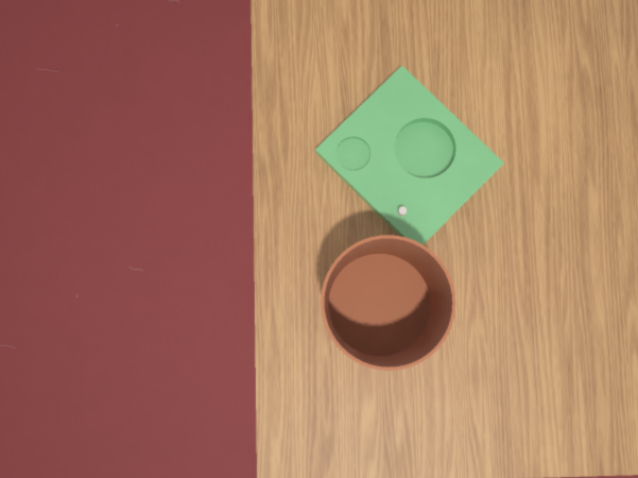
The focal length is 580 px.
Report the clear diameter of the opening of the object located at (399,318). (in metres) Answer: 0.087 m.
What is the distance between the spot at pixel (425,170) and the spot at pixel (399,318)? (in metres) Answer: 0.127 m.
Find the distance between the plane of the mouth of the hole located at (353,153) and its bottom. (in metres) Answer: 0.004 m.
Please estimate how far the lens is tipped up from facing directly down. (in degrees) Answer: 8 deg.
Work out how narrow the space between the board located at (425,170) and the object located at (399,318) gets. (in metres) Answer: 0.010 m.
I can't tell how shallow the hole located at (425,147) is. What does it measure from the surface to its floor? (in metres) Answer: 0.010 m.
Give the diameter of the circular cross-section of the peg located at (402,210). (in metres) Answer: 0.006 m.
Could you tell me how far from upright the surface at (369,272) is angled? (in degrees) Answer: 90 deg.
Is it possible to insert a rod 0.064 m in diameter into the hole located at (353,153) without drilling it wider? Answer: Nope.
